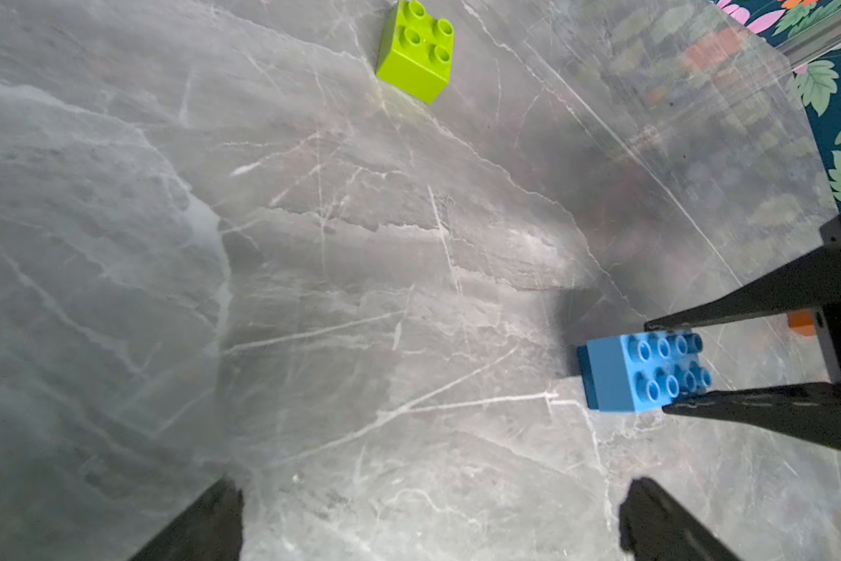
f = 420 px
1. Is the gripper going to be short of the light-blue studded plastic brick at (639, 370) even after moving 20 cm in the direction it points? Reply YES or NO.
NO
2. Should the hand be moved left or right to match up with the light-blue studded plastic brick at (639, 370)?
right
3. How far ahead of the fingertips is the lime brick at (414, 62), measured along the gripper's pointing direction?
15.2 cm
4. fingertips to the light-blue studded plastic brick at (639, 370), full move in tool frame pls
right 9.2 cm, down 4.2 cm, forward 9.0 cm
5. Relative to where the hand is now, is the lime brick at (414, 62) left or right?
left
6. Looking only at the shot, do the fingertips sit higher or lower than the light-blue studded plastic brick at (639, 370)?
lower
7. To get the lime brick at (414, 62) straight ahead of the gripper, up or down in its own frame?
up
